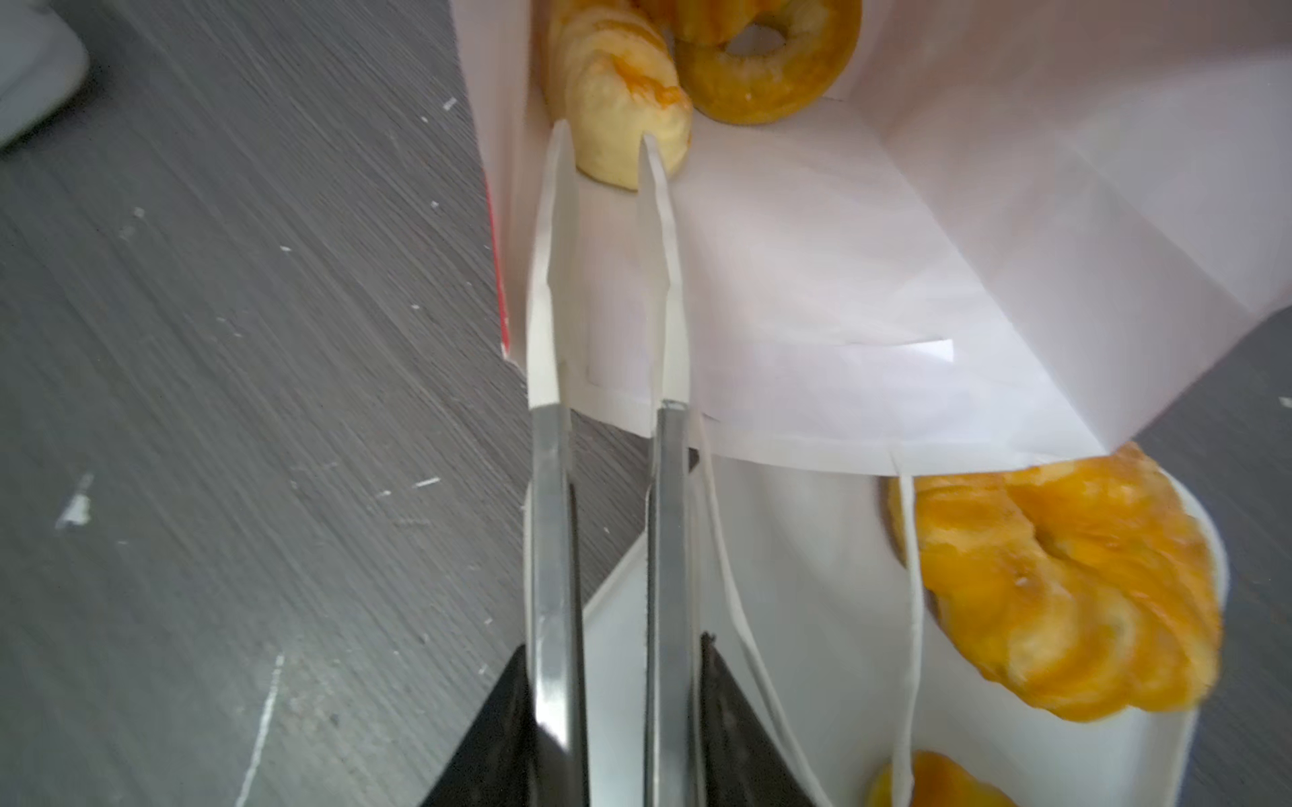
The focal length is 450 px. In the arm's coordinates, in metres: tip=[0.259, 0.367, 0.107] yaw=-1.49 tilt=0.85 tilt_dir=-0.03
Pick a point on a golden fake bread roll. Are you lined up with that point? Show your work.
Golden fake bread roll: pixel (612, 88)
Spot straight below the gripper: (582, 634)
Error right in the picture ≈ 0.002 m
Error up in the picture ≈ 0.179 m
Picture right, in the arm's axes = (cos(yaw), sin(yaw)) = (cos(-1.49), sin(-1.49)) = (0.081, -0.997)
Picture up, in the arm's axes = (-sin(yaw), cos(yaw)) = (0.997, 0.081)
Move = error right · picture right + error up · picture up = 0.002 · (0.081, -0.997) + 0.179 · (0.997, 0.081) = (0.179, 0.013) m
New position = tip + move = (0.259, 0.367) + (0.179, 0.013) = (0.438, 0.380) m
Length of the move = √(0.179² + 0.013²) = 0.179 m
Lined up (within 0.02 m)? 0.179 ≥ 0.02, so no
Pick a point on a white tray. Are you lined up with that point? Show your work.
White tray: pixel (818, 569)
Spot straight below the gripper: (582, 634)
Error right in the picture ≈ 0.105 m
Error up in the picture ≈ 0.023 m
Picture right, in the arm's axes = (cos(yaw), sin(yaw)) = (cos(-1.49), sin(-1.49)) = (0.081, -0.997)
Picture up, in the arm's axes = (-sin(yaw), cos(yaw)) = (0.997, 0.081)
Move = error right · picture right + error up · picture up = 0.105 · (0.081, -0.997) + 0.023 · (0.997, 0.081) = (0.031, -0.103) m
New position = tip + move = (0.259, 0.367) + (0.031, -0.103) = (0.290, 0.264) m
Length of the move = √(0.031² + (-0.103)²) = 0.108 m
Lined up (within 0.02 m)? 0.108 ≥ 0.02, so no
